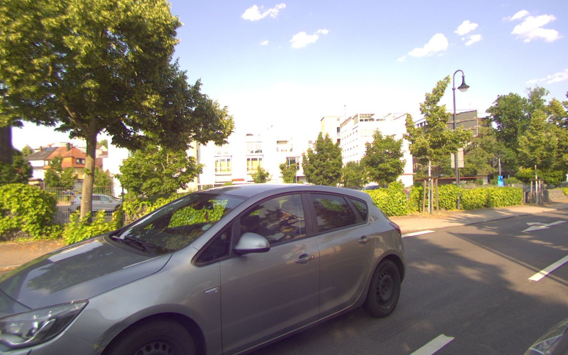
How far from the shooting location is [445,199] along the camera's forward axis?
16497 millimetres

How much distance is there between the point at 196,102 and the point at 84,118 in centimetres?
274

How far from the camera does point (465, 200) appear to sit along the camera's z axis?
1816 cm

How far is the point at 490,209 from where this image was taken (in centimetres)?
1760

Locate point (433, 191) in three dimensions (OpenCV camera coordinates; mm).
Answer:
(6850, 625, 16123)

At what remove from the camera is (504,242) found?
8.63m

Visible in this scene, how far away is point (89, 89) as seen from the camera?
24.4 feet

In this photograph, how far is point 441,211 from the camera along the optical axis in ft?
48.8

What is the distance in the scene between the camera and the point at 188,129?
32.4ft

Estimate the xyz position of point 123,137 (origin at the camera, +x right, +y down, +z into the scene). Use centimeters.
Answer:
(-407, -96, 844)

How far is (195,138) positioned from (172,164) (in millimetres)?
9113

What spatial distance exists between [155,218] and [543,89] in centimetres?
10274

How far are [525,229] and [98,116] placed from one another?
1253cm

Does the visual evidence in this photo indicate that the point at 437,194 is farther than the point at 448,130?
Yes

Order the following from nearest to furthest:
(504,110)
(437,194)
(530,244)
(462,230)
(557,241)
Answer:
(530,244), (557,241), (462,230), (437,194), (504,110)

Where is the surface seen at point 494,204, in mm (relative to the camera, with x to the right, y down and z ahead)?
(11740, 1459, 19772)

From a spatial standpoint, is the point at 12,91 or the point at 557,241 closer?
the point at 12,91

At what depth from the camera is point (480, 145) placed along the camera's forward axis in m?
78.9

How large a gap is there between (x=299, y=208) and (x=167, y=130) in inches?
247

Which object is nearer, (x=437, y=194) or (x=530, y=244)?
(x=530, y=244)

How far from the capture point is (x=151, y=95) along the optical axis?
7136mm

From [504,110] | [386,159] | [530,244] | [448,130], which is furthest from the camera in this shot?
[504,110]

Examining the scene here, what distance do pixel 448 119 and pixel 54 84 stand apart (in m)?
14.0
